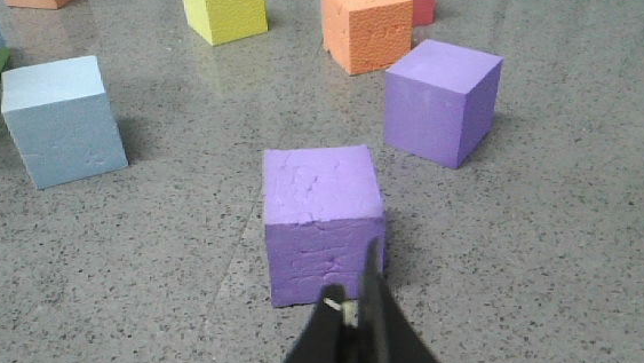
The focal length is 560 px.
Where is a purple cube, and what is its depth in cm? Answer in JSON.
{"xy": [442, 87], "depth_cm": 35.9}
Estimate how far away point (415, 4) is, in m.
0.563
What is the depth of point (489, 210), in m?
0.356
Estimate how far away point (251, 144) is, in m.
0.416
